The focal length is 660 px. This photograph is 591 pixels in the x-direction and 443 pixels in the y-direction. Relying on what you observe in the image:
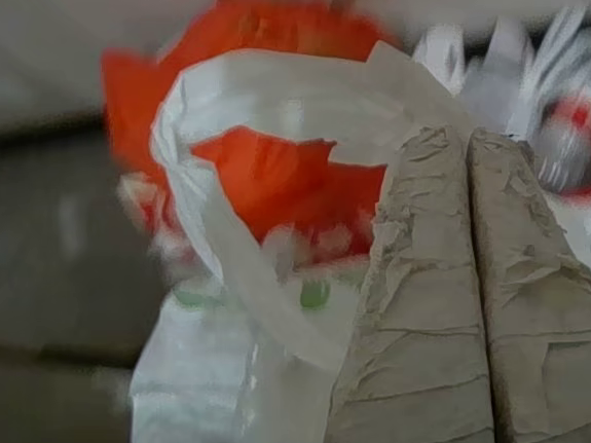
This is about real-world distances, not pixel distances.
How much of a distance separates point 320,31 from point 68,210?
0.49 meters

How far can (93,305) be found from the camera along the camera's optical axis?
86.4 centimetres

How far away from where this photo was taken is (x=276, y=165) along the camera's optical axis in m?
0.53

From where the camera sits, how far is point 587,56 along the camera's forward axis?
68.6 cm

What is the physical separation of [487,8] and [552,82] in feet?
0.36

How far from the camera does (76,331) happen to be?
2.834ft

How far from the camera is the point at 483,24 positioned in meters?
0.72

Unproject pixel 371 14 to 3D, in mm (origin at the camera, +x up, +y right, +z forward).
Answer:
(212, 78, 671)

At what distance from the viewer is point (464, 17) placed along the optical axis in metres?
0.70

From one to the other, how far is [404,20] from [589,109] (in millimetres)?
225

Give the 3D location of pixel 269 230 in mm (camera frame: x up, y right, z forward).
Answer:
(-7, -19, 570)

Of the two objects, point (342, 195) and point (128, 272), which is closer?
point (342, 195)

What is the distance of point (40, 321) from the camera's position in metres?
0.88

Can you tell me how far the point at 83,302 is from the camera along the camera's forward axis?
86.9 cm

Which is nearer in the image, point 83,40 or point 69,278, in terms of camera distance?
point 83,40

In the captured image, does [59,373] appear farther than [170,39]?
No

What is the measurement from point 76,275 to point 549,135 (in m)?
0.60
